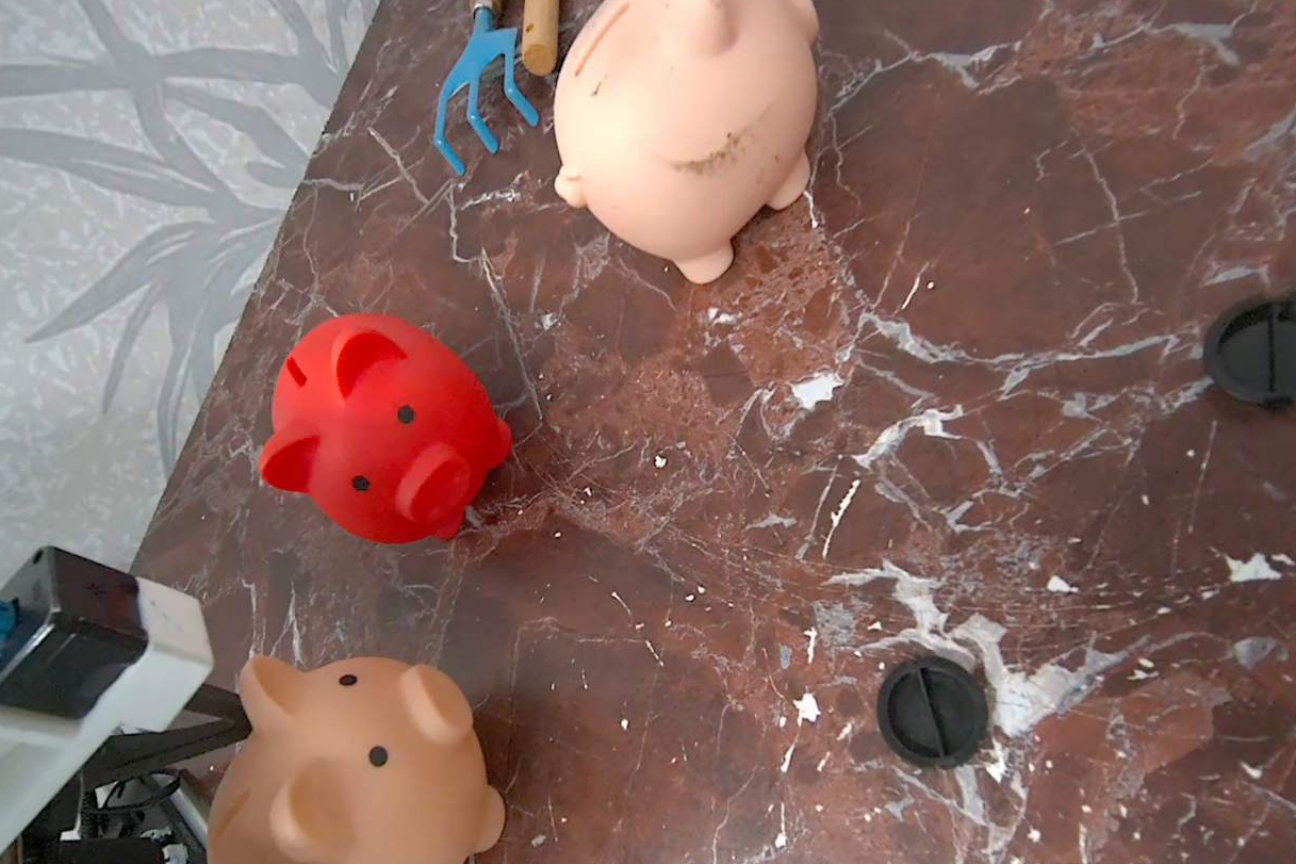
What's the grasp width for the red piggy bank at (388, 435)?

roughly 11 cm

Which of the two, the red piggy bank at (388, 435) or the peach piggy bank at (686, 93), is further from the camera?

the red piggy bank

